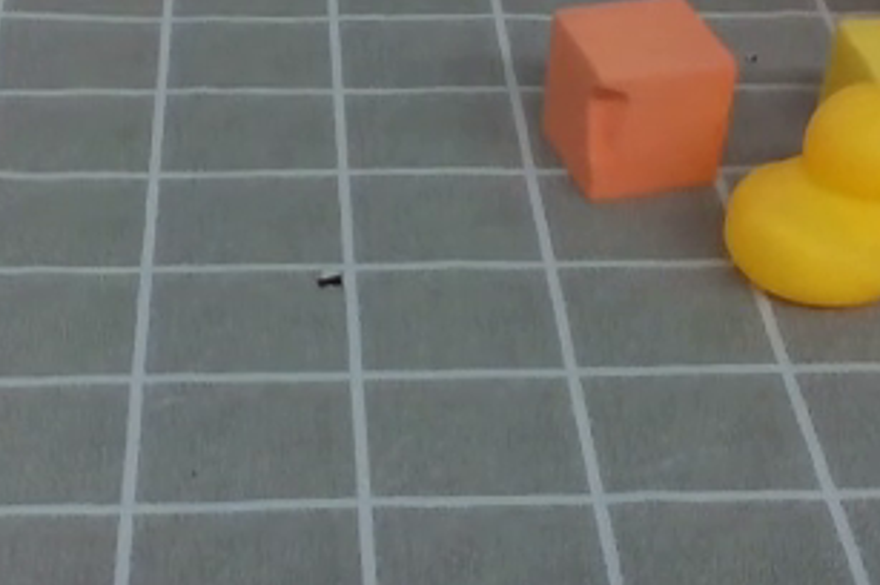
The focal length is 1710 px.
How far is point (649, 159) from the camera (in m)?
0.434
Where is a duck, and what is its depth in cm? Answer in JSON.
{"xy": [826, 227], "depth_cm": 39.8}
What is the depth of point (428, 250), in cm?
42.5
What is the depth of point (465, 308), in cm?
40.7
